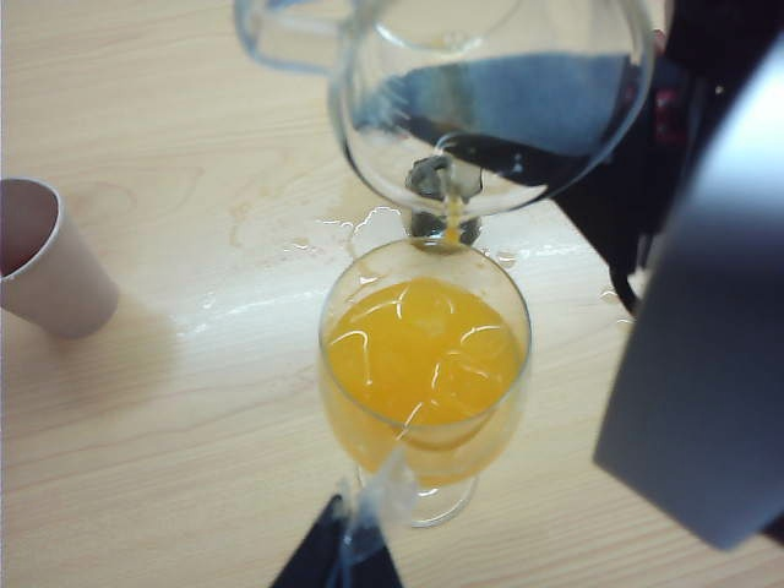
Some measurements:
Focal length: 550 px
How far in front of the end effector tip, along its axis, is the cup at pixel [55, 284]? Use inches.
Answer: 8.9
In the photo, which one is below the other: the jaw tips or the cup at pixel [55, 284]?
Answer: the jaw tips
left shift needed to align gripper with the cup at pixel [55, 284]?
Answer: yes
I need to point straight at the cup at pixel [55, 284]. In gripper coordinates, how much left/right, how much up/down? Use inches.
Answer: left 7.8, then down 3.0
